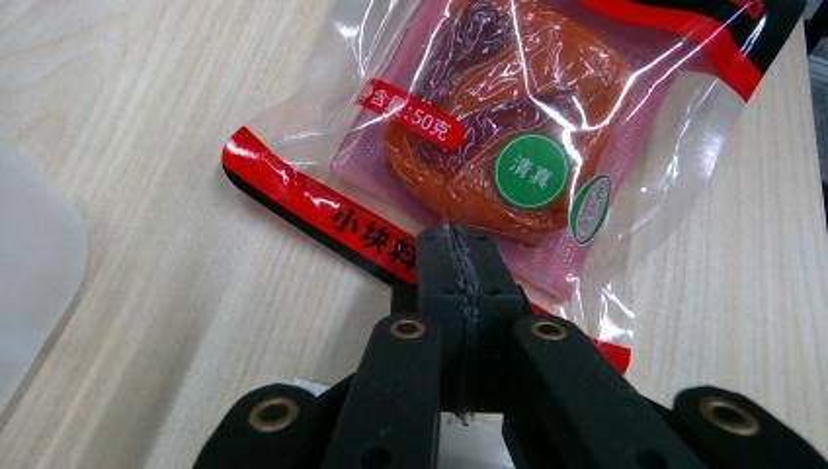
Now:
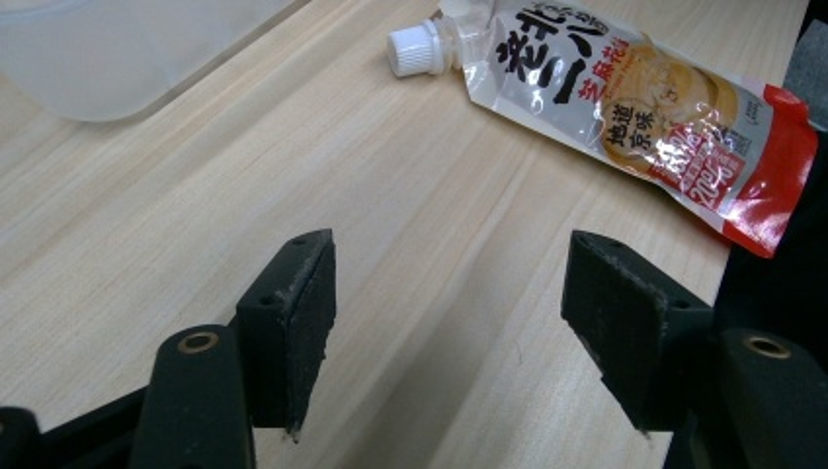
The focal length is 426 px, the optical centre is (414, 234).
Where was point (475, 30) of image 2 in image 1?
out of view
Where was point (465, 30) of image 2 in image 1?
out of view
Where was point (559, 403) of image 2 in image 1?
out of view
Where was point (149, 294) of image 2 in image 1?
out of view
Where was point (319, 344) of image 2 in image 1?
on the gripper
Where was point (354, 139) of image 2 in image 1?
out of view
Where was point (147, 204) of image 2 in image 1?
out of view
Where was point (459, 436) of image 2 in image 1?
out of view
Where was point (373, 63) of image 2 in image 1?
out of view
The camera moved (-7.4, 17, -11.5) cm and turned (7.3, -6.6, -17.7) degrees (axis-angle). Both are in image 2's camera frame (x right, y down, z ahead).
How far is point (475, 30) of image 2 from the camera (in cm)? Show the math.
Match in image 1: out of view, so can't triangulate
Depth ≈ 17.4 cm
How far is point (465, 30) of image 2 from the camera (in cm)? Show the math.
Match in image 1: out of view, so can't triangulate
Depth ≈ 17.2 cm
